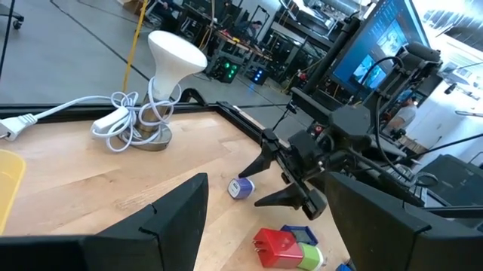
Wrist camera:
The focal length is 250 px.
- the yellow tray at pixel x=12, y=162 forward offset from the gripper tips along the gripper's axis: 3 in
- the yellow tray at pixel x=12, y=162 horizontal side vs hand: Left
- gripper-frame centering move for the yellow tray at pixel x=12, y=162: 7 in left, 1 in down
